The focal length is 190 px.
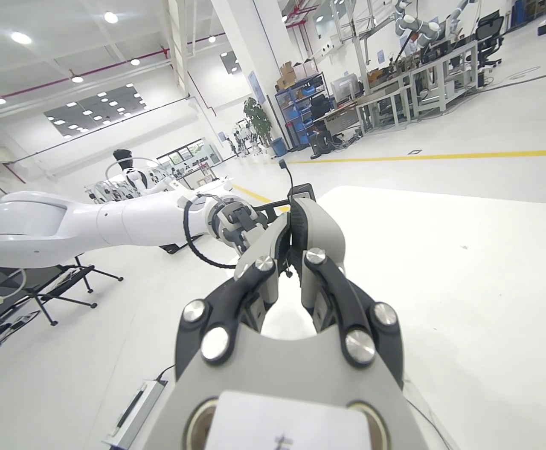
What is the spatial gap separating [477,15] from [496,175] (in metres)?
3.722

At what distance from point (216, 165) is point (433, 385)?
7.027 metres

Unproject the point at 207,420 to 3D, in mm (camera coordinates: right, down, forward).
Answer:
(-19, 50, 45)

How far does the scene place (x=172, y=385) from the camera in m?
1.095

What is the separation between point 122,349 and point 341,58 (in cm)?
636.5

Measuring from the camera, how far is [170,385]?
3.624ft

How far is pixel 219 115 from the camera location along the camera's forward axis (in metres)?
6.305

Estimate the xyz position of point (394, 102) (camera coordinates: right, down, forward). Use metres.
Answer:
(1.862, -1.902, 3.352)

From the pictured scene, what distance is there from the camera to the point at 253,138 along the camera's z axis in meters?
5.972

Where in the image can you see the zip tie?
(282, 164)

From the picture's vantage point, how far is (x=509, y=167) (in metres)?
1.514

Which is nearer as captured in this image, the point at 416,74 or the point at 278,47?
the point at 416,74

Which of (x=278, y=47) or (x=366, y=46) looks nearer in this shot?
(x=366, y=46)

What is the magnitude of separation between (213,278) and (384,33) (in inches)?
218.25

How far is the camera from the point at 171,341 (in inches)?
54.75

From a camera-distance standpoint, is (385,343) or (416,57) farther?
(416,57)

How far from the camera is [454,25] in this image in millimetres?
2912

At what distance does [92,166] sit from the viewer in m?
5.473
